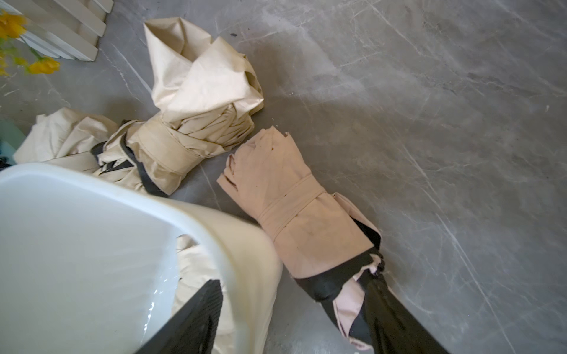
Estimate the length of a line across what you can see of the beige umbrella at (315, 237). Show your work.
Actual span ≈ 7.9 cm
Edge pixels: (285, 264), (353, 204)
Span in the image = √((353 − 285)² + (264 − 204)²) = 91 px
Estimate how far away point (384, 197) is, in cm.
20.4
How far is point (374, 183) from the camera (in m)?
0.208
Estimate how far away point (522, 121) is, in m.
0.194
